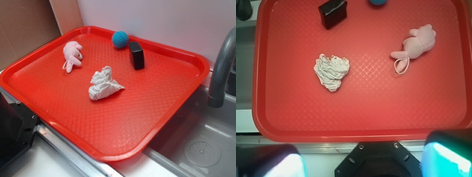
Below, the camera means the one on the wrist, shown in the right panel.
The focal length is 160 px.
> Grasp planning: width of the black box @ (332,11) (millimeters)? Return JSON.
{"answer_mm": 51}
